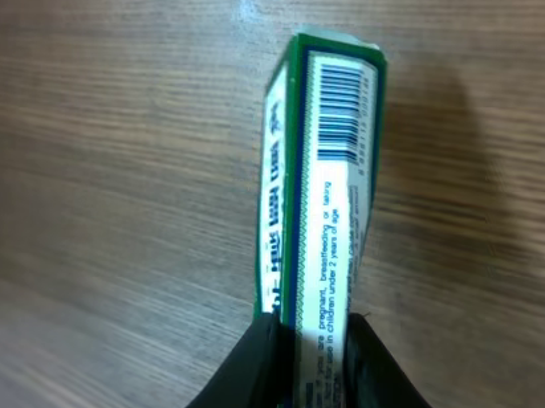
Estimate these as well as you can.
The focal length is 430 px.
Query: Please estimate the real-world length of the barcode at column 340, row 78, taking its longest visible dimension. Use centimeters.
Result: 1.8 centimeters.
